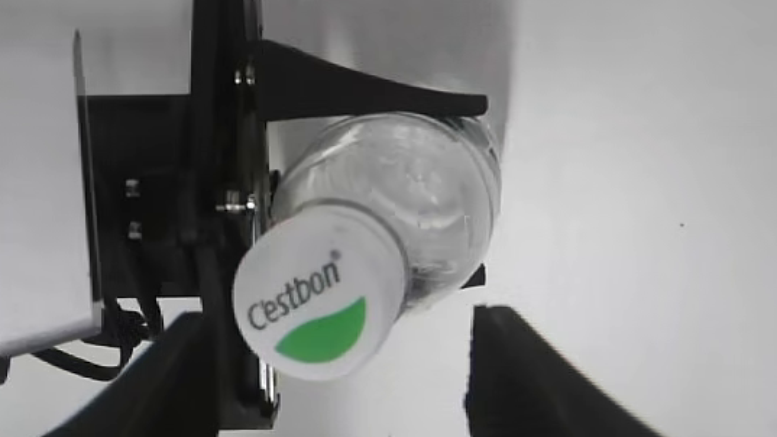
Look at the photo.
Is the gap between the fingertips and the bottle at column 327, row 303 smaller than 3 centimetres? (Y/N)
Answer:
Y.
